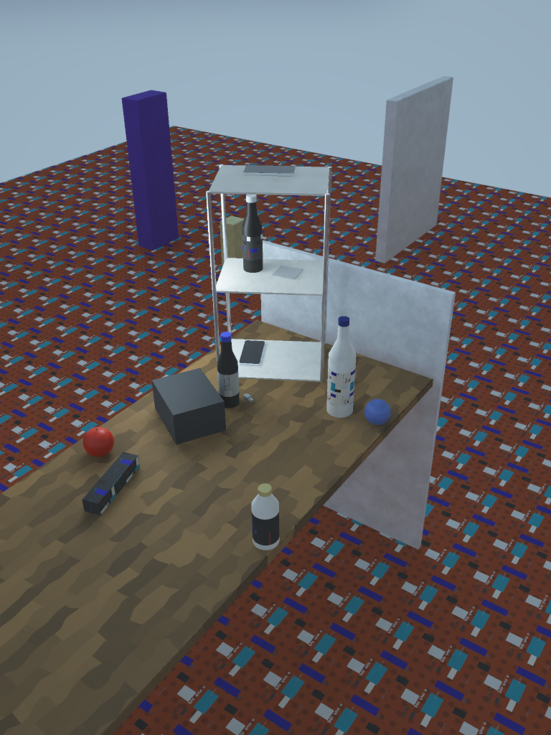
Input: What is the distance between the camera and the box at column 110, row 484? No need to be exact. Tell me briefly.
Output: Around 6 feet.
Input: What distance is the bottle at column 265, row 519 from the camera at? No need to be exact. Tell me briefly.
Output: Depth: 5 feet.
Input: Who's closer to the camera, the spot at column 195, row 351 or the phone at column 269, row 170? Tell me briefly.
Output: The phone at column 269, row 170 is closest.
Input: depth from camera for the spot at column 178, row 386
No need to be exact. Tell me briefly.
Output: It's 7 feet away.
Input: Please report how much more distance separates the camera from the spot at column 463, row 395 than from the spot at column 257, row 232. No need to be exact. Tell me briefly.
Output: By about 5 feet.
Input: How far is the spot at column 215, row 417 from me, looking through this camera? No need to be exact. Tell me briefly.
Output: Looks like 7 feet.
Input: In this photo, does the spot at column 153, row 387 lie less than 10 feet from the point the shot was taken from? True or false?
Output: True.
Input: What is the distance between the camera and the spot at column 400, row 110? No need to be exact. Tell me briefly.
Output: Roughly 14 feet from the viewpoint.
